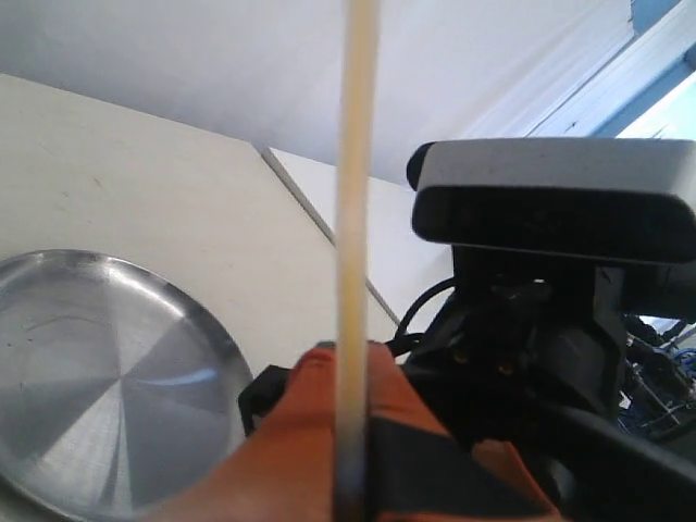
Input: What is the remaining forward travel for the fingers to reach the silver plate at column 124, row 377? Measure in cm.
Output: Estimated 27.2 cm.
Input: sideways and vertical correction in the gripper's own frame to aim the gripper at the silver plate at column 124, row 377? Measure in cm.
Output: You'd move 18.3 cm left and 19.1 cm down.
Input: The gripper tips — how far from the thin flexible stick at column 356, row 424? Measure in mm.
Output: That's about 29 mm.
